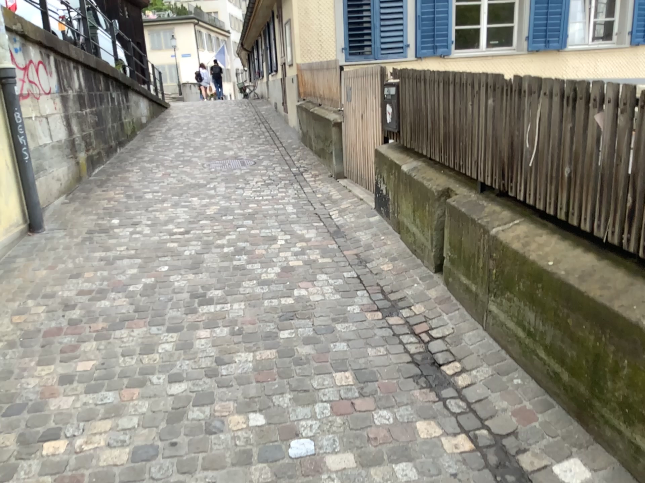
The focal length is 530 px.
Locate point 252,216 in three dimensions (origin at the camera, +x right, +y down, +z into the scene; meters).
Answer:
(-0.61, -0.24, 4.96)

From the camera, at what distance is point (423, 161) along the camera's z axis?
152 inches

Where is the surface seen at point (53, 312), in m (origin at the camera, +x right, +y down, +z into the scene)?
(-1.58, 0.42, 3.18)

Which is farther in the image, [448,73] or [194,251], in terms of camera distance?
[194,251]

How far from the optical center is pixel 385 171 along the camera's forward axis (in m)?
4.43

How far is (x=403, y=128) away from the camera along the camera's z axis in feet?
13.6

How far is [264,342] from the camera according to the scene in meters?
2.81

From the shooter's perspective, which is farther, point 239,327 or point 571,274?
point 239,327

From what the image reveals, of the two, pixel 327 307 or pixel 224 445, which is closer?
pixel 224 445

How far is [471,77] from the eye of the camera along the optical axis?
291 cm

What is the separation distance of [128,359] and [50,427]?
533 millimetres

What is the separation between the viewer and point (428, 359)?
2596mm

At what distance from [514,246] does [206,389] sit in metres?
1.53

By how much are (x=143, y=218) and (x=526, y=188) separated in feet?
11.8

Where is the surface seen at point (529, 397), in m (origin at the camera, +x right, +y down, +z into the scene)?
(0.89, 0.65, 2.23)

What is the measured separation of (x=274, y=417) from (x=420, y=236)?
1.87 meters

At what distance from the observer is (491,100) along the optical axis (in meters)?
2.73

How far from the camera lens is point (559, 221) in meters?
2.43

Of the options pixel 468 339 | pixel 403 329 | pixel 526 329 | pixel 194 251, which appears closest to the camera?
pixel 526 329

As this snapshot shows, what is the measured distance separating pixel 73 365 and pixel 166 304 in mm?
725

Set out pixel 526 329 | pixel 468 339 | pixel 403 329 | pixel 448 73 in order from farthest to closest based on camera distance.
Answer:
1. pixel 448 73
2. pixel 403 329
3. pixel 468 339
4. pixel 526 329

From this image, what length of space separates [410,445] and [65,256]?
3.13m

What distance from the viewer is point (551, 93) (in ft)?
7.29
